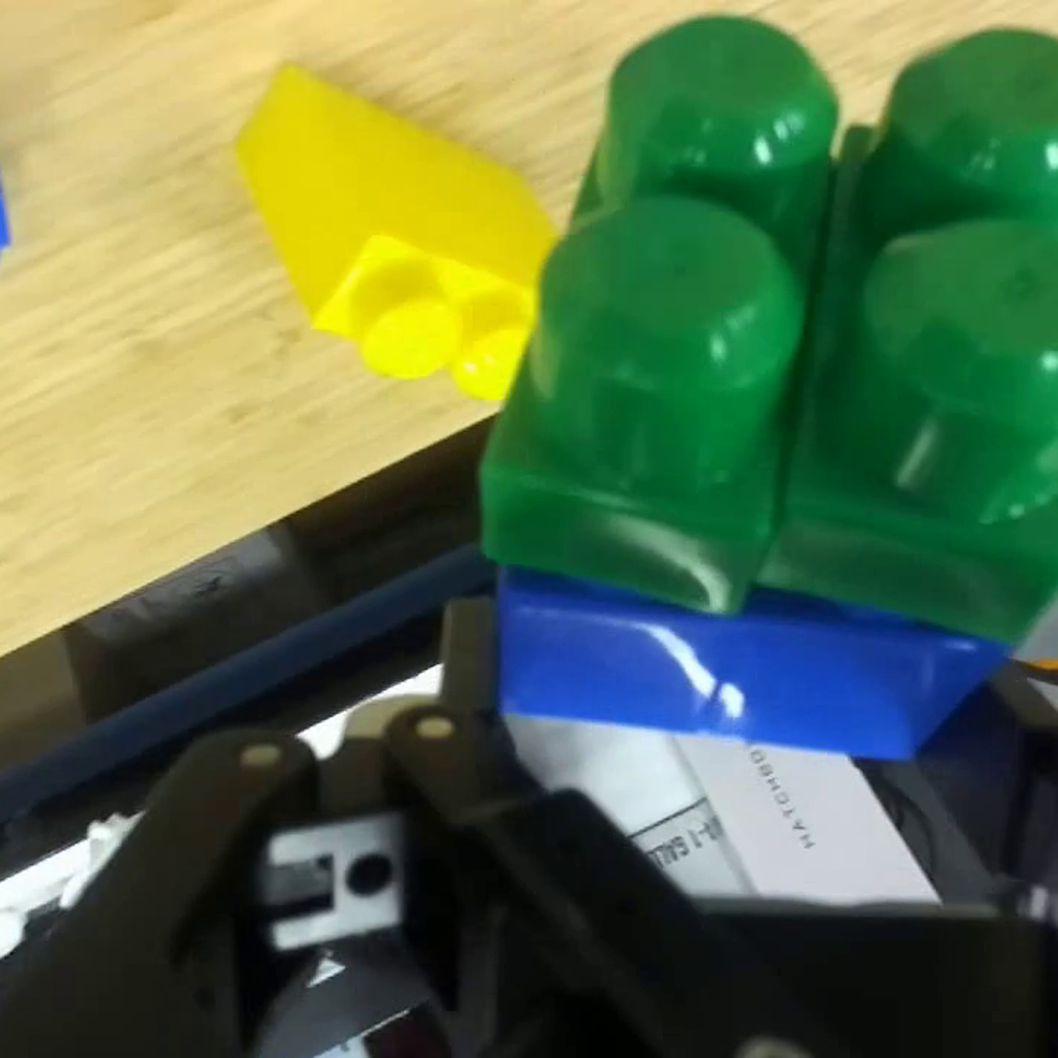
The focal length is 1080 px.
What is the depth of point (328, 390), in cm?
40.8
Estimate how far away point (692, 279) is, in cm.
9.9
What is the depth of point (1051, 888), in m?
0.105
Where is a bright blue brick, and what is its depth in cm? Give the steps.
Pixel: (704, 669)
Opposite edges: (501, 635), (969, 693)
Size in pixels = √((969 − 501)² + (693 − 635)²) = 472 px
Actual size ≈ 5.9 cm
Distance from the camera = focal length × actual size ÷ size in pixels = 1080 × 5.9 ÷ 472 = 13.5 cm
